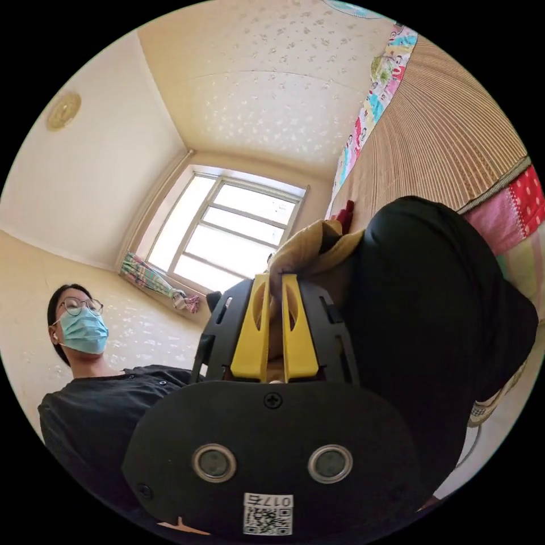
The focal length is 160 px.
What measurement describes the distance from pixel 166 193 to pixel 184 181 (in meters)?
0.450

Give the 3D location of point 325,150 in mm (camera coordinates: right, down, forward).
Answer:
(712, -1738, 1681)

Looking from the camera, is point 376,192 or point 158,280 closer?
point 376,192

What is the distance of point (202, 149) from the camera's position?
225.4cm

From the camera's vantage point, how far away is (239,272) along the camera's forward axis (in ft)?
7.939

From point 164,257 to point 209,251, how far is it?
87.7 cm

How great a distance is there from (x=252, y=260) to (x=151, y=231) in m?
1.938

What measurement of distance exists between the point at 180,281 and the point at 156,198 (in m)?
1.583

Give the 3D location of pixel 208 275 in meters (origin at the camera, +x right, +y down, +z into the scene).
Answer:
(-1.009, -0.060, 2.407)

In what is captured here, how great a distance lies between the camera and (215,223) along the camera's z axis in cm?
252.8

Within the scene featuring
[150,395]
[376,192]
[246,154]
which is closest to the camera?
[150,395]

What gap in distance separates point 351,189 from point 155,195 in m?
3.017

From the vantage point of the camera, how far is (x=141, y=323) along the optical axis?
117.1 cm

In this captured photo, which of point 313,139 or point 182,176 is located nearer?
point 313,139

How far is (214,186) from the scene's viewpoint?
2.529m

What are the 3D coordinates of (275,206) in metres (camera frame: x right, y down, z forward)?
(0.054, -1.232, 2.538)

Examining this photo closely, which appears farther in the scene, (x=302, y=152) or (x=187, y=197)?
(x=187, y=197)

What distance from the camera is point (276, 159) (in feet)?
7.029

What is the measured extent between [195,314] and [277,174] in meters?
2.483

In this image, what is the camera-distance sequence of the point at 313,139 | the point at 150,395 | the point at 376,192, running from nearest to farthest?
the point at 150,395
the point at 376,192
the point at 313,139

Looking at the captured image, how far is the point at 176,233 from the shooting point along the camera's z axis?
247.6 cm

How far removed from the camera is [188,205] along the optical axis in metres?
2.534

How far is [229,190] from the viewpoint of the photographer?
8.477 feet
